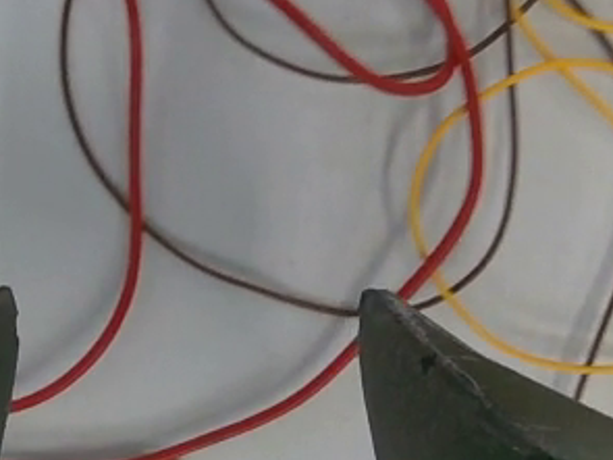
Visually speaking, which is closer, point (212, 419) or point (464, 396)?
point (464, 396)

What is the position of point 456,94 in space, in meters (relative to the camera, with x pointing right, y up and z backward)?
(0.037, 0.034, -0.210)

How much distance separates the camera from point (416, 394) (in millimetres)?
117

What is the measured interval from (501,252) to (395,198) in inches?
1.20

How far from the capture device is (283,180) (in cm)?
20.9

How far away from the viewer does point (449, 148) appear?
21.1cm

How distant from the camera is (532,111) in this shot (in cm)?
21.2

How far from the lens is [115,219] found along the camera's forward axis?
0.680 feet

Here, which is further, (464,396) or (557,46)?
(557,46)

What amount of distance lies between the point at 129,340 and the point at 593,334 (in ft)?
0.393

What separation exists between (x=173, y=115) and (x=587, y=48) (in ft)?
0.342

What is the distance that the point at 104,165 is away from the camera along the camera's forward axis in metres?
0.205

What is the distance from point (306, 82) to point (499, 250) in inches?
2.57

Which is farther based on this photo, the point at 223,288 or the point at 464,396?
the point at 223,288

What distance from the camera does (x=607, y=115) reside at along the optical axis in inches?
7.98

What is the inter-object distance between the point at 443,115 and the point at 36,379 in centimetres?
12.7

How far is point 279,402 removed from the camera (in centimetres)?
21.4

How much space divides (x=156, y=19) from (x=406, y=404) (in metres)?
0.123

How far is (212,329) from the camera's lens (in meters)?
0.213

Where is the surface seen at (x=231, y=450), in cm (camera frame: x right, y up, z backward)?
(-2.0, -5.9, -21.7)

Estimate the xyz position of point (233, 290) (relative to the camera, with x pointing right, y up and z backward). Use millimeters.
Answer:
(-19, -16, -212)
